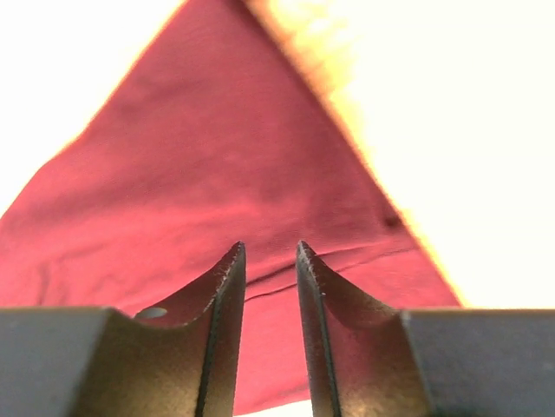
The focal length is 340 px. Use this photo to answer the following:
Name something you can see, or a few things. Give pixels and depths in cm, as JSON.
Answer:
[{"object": "cloth", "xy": [217, 156], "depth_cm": 15.0}]

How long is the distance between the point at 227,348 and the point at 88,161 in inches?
4.88

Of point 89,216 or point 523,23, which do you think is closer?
point 523,23

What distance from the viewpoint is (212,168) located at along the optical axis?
0.153m

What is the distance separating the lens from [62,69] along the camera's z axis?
0.470 ft

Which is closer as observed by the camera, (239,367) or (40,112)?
(40,112)

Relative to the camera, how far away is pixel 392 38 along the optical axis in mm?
114

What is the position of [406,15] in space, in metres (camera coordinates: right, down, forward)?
(0.044, -0.063, 0.109)

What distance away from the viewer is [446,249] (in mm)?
160

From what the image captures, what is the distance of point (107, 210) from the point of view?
0.565ft

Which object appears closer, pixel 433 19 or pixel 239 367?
pixel 433 19

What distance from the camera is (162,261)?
197 millimetres

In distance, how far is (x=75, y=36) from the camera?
0.134m

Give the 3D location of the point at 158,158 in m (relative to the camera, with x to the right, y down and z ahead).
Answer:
(-0.053, -0.022, 0.154)

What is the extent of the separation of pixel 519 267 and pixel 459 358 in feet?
0.528

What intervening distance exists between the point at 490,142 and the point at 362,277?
88 mm

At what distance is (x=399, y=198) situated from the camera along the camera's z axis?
149mm

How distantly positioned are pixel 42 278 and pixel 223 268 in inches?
7.05
